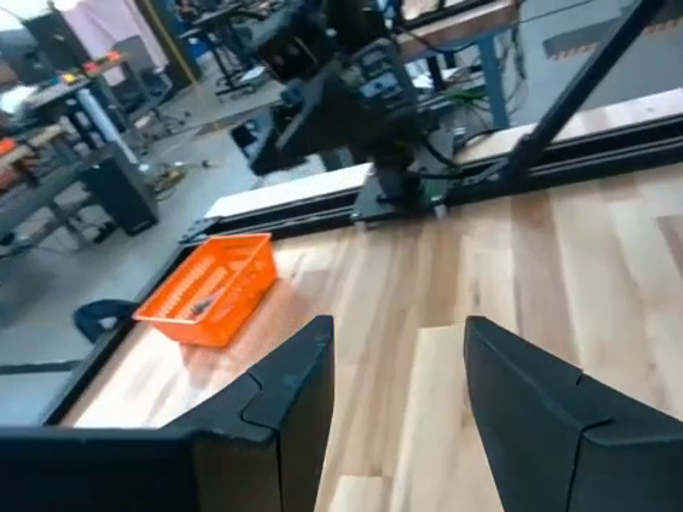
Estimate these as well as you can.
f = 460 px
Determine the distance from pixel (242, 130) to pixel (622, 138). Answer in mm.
424 mm or so.
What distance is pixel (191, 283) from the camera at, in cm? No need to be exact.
It's 61 cm away.
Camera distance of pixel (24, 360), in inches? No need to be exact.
Close to 106 in.
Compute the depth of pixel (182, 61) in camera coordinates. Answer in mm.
Depth: 5595 mm.
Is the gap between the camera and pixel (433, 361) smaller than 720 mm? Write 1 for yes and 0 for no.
1
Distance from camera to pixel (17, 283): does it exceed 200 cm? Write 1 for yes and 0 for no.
1
